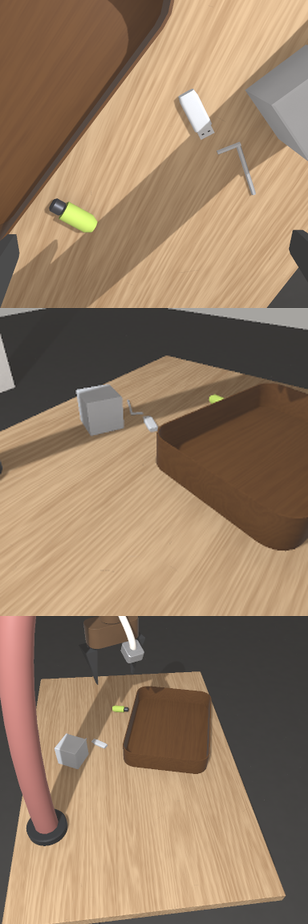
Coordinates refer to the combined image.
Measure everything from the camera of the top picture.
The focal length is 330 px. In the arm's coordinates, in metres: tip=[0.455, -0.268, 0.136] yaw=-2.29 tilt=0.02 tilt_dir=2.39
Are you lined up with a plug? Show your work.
Plug: at (196, 114)
Where the gripper would land: (133, 102)
Error right in the image: about 0.057 m
Error up in the image: about -0.009 m
Image right, in the arm's axes = (cos(yaw), sin(yaw)) = (cos(-2.29), sin(-2.29)) = (-0.659, -0.752)
Image up, in the arm's axes = (-sin(yaw), cos(yaw)) = (0.752, -0.659)
Move = error right * image right + error up * image up = 0.057 * (-0.659, -0.752) + (-0.009) * (0.752, -0.659) = (-0.044, -0.037) m
Goal = tip + move = (0.455, -0.268) + (-0.044, -0.037) = (0.411, -0.305) m
Length of the move = sqrt((-0.044)^2 + (-0.037)^2) = 0.057 m
Lined up (within 0.02 m)? 0.057 >= 0.02, so no
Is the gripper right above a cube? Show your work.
Cube: at (302, 100)
Where the gripper would land: (133, 102)
Error right in the image: about 0.122 m
Error up in the image: about 0.014 m
Image right, in the arm's axes = (cos(yaw), sin(yaw)) = (cos(-2.29), sin(-2.29)) = (-0.659, -0.752)
Image up, in the arm's axes = (-sin(yaw), cos(yaw)) = (0.752, -0.659)
Move = error right * image right + error up * image up = 0.122 * (-0.659, -0.752) + 0.014 * (0.752, -0.659) = (-0.070, -0.101) m
Goal = tip + move = (0.455, -0.268) + (-0.070, -0.101) = (0.385, -0.369) m
Length of the move = sqrt((-0.070)^2 + (-0.101)^2) = 0.123 m
Lined up (within 0.02 m)? 0.123 >= 0.02, so no
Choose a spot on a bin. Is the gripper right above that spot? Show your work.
Bin: at (7, 102)
Where the gripper would land: (133, 102)
Error right in the image: about -0.115 m
Error up in the image: about 0.001 m
Image right, in the arm's axes = (cos(yaw), sin(yaw)) = (cos(-2.29), sin(-2.29)) = (-0.659, -0.752)
Image up, in the arm's axes = (-sin(yaw), cos(yaw)) = (0.752, -0.659)
Move = error right * image right + error up * image up = -0.115 * (-0.659, -0.752) + 0.001 * (0.752, -0.659) = (0.077, 0.086) m
Goal = tip + move = (0.455, -0.268) + (0.077, 0.086) = (0.532, -0.182) m
Length of the move = sqrt(0.077^2 + 0.086^2) = 0.115 m
Lined up (within 0.02 m)? 0.115 >= 0.02, so no
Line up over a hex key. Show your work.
Hex key: at (242, 161)
Where the gripper would land: (133, 102)
Error right in the image: about 0.106 m
Error up in the image: about -0.059 m
Image right, in the arm's axes = (cos(yaw), sin(yaw)) = (cos(-2.29), sin(-2.29)) = (-0.659, -0.752)
Image up, in the arm's axes = (-sin(yaw), cos(yaw)) = (0.752, -0.659)
Move = error right * image right + error up * image up = 0.106 * (-0.659, -0.752) + (-0.059) * (0.752, -0.659) = (-0.114, -0.041) m
Goal = tip + move = (0.455, -0.268) + (-0.114, -0.041) = (0.341, -0.309) m
Length of the move = sqrt((-0.114)^2 + (-0.041)^2) = 0.121 m
Lined up to begin with (within 0.02 m)? 0.121 >= 0.02, so no
